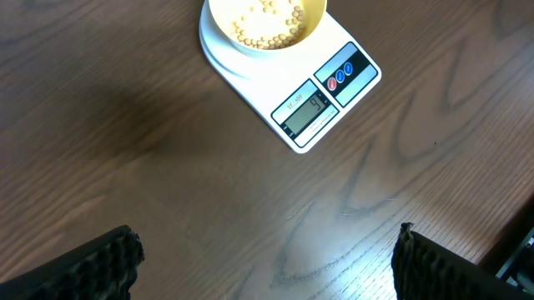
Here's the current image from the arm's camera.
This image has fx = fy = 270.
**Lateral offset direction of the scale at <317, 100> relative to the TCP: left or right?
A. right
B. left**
A

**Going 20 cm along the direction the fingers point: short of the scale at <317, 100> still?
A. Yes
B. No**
A

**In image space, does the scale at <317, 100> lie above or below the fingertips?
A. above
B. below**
A

